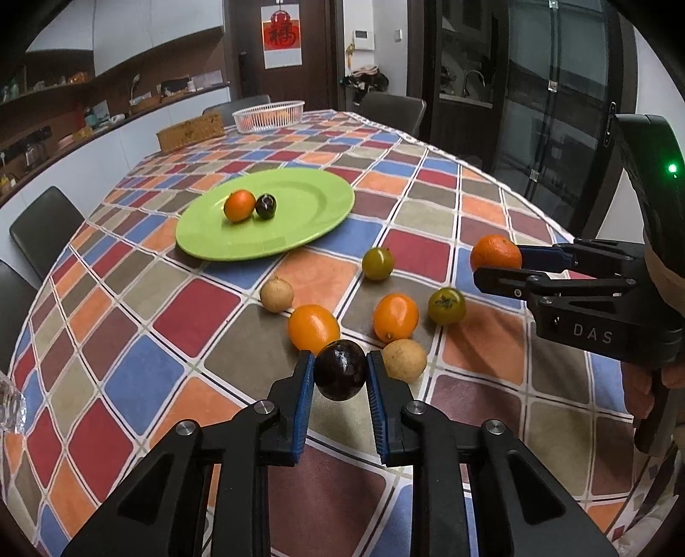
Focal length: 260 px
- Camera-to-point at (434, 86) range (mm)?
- 1417 millimetres
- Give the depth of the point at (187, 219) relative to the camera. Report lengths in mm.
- 283 millimetres
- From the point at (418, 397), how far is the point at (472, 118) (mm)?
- 2543 millimetres
